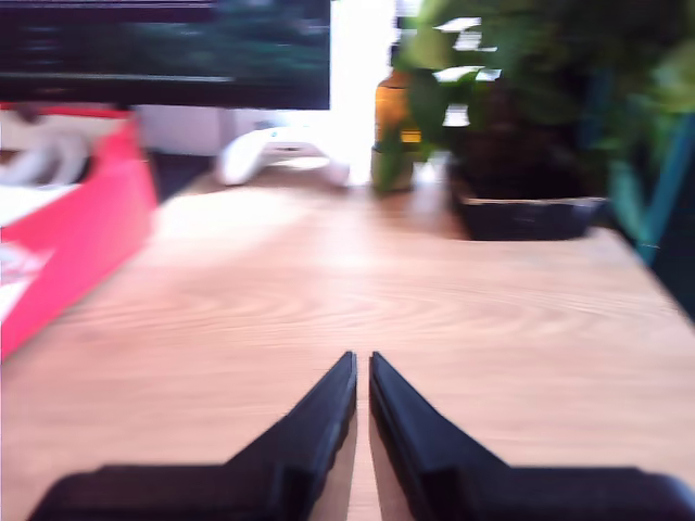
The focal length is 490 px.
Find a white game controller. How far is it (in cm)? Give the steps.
Position in the image: (256, 149)
Edges: (220, 155), (344, 157)
Size in pixels = √((344 − 220)² + (157 − 155)²) = 124 px
Physical size ≈ 14.5 cm
Depth = focal length × physical size ÷ size in pixels = 490 × 14.5 ÷ 124 = 57.3 cm
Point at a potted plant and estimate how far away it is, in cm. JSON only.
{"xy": [541, 140], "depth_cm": 48.3}
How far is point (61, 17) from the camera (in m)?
0.440
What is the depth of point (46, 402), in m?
0.294
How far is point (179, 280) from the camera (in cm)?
40.3
